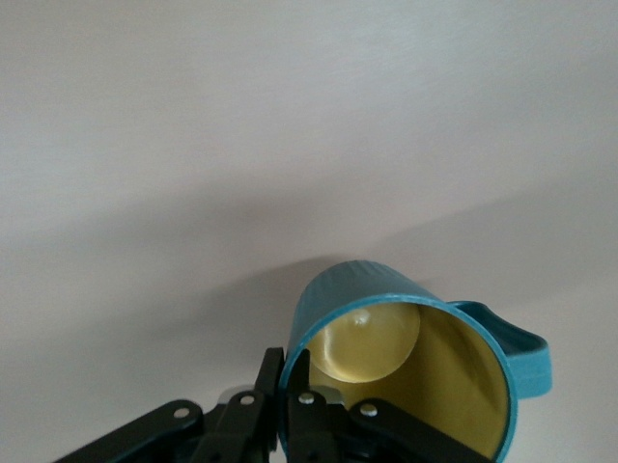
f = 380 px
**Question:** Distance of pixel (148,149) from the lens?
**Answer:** 9.7 inches

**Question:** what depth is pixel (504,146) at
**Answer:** 9.9 inches

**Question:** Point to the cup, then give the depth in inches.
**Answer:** (406,376), 7.6 inches

